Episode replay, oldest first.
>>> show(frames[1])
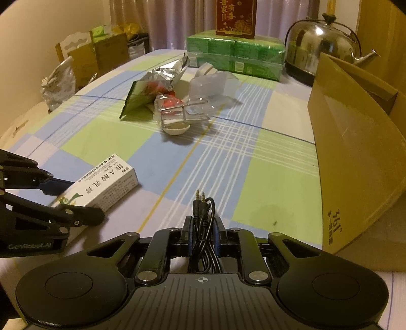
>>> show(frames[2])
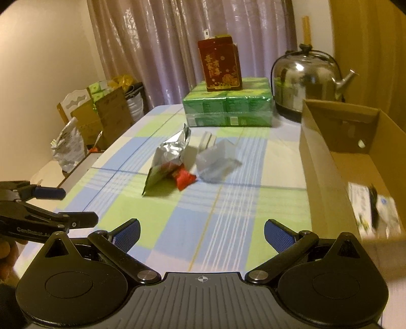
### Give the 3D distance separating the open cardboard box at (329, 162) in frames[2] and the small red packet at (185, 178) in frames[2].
I get 27.0 cm.

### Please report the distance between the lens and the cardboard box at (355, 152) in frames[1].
Close to 12.6 cm.

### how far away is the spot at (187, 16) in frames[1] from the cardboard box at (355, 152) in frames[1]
approx 154.5 cm

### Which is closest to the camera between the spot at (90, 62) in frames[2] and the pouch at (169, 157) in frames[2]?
Closer: the pouch at (169, 157) in frames[2]

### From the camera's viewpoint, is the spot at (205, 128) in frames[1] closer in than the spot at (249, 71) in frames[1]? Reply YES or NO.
YES

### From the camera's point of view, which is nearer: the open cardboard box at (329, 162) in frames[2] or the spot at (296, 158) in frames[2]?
That's the open cardboard box at (329, 162) in frames[2].

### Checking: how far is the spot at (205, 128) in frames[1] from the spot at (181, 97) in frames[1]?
Roughly 11.7 cm.

